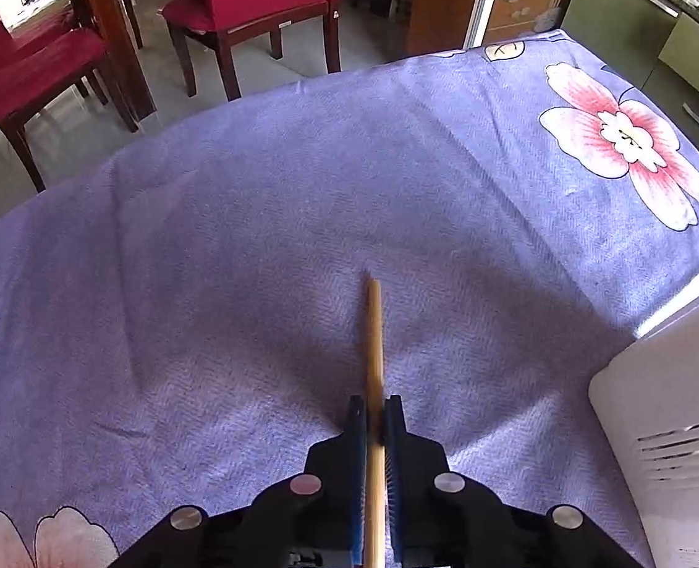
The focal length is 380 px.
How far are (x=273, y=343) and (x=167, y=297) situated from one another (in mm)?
51

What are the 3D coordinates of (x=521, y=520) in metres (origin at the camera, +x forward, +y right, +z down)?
(0.062, 0.035, 0.048)

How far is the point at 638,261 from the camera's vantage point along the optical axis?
0.158m

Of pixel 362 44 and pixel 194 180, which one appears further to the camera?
pixel 362 44

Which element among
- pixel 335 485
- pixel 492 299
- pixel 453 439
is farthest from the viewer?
pixel 492 299

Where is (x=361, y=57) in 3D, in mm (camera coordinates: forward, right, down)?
(1470, 39, -1006)

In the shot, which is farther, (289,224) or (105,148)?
(105,148)

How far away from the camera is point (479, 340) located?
13.8 centimetres

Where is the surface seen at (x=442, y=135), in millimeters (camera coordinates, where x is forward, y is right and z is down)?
(191, 49, -81)

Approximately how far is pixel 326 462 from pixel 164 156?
0.586 ft

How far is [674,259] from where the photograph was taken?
16.0 centimetres

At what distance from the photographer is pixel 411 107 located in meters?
0.202

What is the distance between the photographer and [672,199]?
0.184 metres

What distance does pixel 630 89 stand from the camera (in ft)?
0.831

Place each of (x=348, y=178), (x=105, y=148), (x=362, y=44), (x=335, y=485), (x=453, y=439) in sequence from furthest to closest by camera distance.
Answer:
(x=362, y=44), (x=105, y=148), (x=348, y=178), (x=453, y=439), (x=335, y=485)

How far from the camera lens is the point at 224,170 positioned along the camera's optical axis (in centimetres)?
17.7

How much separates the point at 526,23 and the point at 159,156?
134.9cm

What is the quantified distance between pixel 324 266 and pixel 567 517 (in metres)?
0.122

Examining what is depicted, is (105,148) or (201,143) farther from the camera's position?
(105,148)

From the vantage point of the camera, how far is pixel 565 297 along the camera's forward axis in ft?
0.482

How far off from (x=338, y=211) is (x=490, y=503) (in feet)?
0.428

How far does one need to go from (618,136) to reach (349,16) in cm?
203.6

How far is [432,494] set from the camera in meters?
0.068
